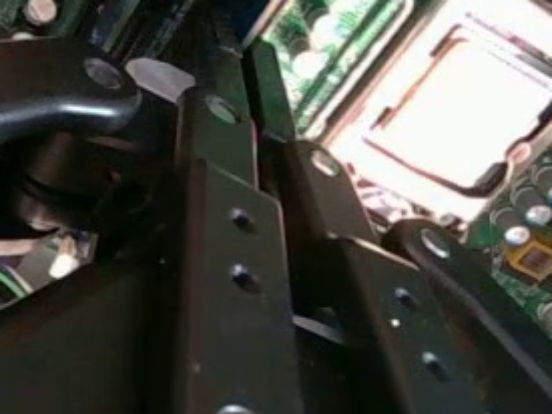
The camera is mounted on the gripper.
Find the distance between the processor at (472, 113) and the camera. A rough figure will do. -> 19 cm.
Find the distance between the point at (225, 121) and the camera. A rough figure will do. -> 12 cm.
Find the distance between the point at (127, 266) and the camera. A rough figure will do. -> 9 cm.
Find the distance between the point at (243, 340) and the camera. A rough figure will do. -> 8 cm.
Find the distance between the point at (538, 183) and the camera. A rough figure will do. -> 20 cm.
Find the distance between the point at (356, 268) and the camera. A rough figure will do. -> 11 cm.
